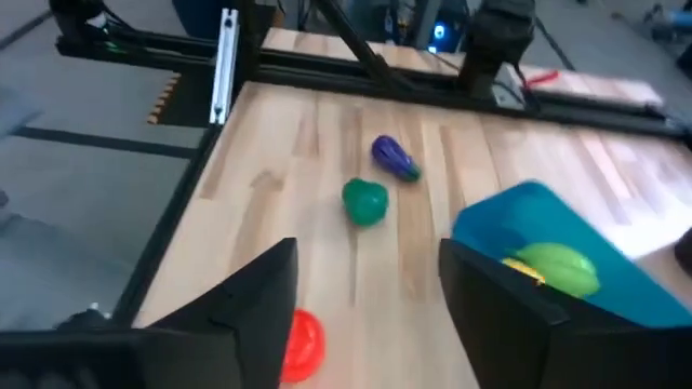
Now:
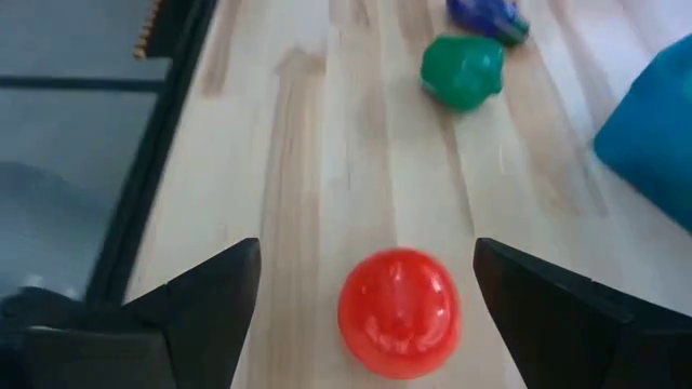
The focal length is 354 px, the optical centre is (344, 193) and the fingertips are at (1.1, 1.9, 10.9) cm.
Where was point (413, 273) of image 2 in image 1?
[300, 326]
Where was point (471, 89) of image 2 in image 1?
[366, 215]
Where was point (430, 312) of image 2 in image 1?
[304, 346]
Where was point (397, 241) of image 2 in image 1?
[305, 307]
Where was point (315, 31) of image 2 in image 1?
[280, 160]
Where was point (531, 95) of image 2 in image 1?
[414, 217]
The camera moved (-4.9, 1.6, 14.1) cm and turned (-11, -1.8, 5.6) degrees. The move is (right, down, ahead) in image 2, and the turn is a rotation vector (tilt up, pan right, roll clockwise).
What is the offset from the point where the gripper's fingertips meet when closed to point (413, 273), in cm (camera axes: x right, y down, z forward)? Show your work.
In image 1: (300, 326)
Lens distortion: small
With the camera's turn undone = (300, 326) rotated by (11, 1.8, -5.6) degrees = (322, 256)
Parallax in x = 322 - 413 = -91 px
Pixels from centre = 322 - 344 = -22 px
Depth = (focal length * move right - pixels from centre * move ahead) / parallax = (354 * (-4.9) - (-22) * 14.1) / (-91) = (-1734.6 - (-310.2)) / (-91) = -1424.4 / (-91) = 15.7 cm
Right of the camera = (x - centre x) * depth / focal length = (413 - 344) * 15.7 / 354 = 3.1 cm
Down from the camera = (y - centre y) * depth / focal length = (273 - 193) * 15.7 / 354 = 3.5 cm
Offset = (right, down, depth) - fingertips = (3.1, 3.5, 15.7) - (1.1, 1.9, 10.9) = (2.0, 1.6, 4.8) cm
If I closed now, would that point be between the fingertips? no
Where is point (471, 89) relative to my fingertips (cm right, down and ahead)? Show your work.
In image 1: (366, 215)
Lens distortion: small
With the camera's turn undone = (366, 215) rotated by (11, 1.8, -5.6) degrees = (376, 144)
Parallax in x = 376 - 471 = -95 px
Pixels from centre = 376 - 344 = 32 px
Depth = (focal length * move right - pixels from centre * move ahead) / parallax = (354 * (-4.9) - 32 * 14.1) / (-95) = (-1734.6 - 451.2) / (-95) = -2185.8 / (-95) = 23.0 cm
Right of the camera = (x - centre x) * depth / focal length = (471 - 344) * 23.0 / 354 = 8.3 cm
Down from the camera = (y - centre y) * depth / focal length = (89 - 193) * 23.0 / 354 = -6.8 cm
Offset = (right, down, depth) - fingertips = (8.3, -6.8, 23.0) - (1.1, 1.9, 10.9) = (7.2, -8.7, 12.1) cm
If I closed now, would that point be between the fingertips? no
